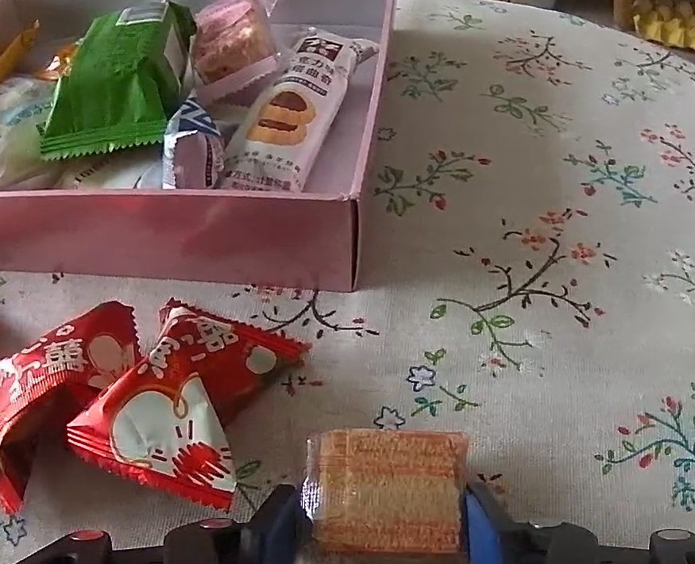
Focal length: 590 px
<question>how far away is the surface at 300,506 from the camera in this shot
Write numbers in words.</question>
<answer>twelve centimetres</answer>
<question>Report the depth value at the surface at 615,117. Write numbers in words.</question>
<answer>twenty-seven centimetres</answer>
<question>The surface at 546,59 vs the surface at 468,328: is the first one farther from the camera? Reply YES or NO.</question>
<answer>YES</answer>
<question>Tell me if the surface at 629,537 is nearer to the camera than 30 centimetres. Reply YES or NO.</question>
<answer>YES</answer>
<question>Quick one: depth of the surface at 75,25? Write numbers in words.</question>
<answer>thirty-three centimetres</answer>
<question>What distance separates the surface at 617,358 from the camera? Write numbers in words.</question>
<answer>nineteen centimetres</answer>
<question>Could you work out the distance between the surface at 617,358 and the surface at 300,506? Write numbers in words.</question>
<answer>twelve centimetres</answer>
